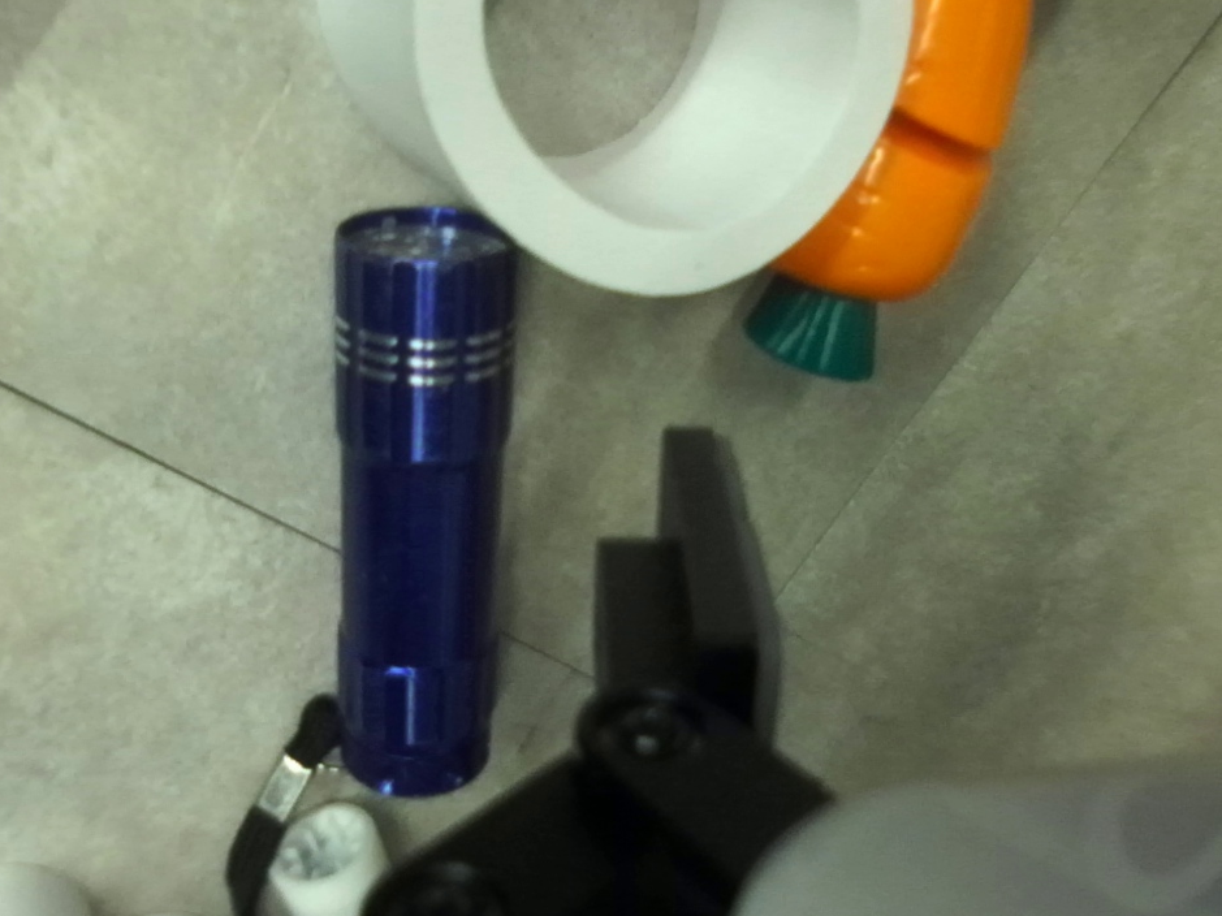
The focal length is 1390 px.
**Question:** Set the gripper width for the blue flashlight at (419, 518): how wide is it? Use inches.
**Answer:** Around 0.9 inches, I'd say.

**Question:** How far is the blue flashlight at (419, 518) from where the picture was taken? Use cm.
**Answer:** About 19.5 centimeters.

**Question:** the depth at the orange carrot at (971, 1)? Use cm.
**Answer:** Estimated at 18.6 centimeters.

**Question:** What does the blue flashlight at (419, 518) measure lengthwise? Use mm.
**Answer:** My estimate is 90 millimeters.

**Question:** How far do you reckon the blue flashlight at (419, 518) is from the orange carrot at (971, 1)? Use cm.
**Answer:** Around 10.2 centimeters, point to point.

